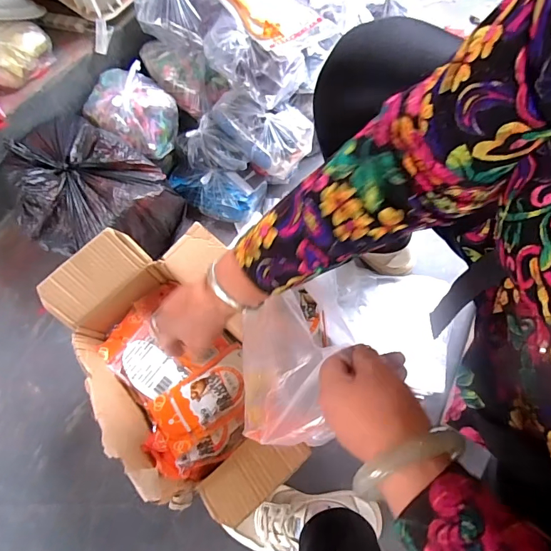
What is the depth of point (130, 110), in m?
0.720
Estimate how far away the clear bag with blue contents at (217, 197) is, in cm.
78.3
